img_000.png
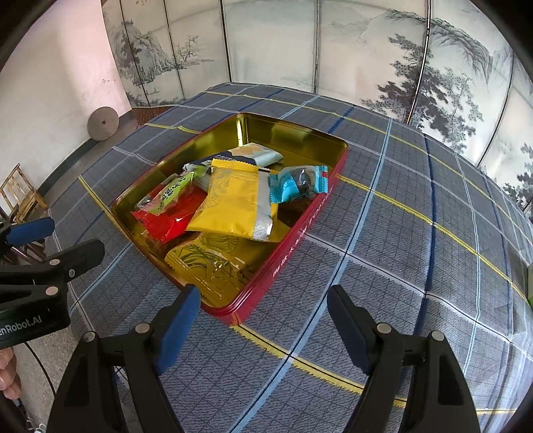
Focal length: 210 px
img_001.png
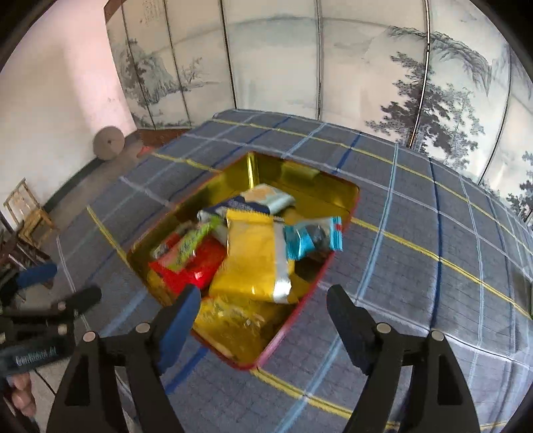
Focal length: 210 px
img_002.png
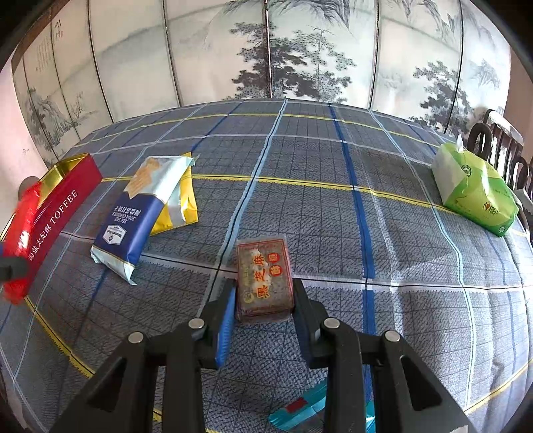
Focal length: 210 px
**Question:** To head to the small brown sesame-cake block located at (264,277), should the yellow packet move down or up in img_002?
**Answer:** down

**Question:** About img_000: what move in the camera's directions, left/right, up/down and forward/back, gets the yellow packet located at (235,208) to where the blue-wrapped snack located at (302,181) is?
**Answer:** right by 2 in, up by 1 in, forward by 1 in

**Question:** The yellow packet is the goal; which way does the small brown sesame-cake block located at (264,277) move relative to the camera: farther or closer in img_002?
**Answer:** farther

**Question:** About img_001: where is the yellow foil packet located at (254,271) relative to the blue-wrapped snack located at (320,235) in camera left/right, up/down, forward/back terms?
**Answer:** left by 2 in, down by 1 in, back by 1 in

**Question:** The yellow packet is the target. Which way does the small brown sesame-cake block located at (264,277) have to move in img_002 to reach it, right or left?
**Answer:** left

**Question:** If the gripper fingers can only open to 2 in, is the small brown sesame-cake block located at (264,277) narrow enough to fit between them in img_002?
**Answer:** yes

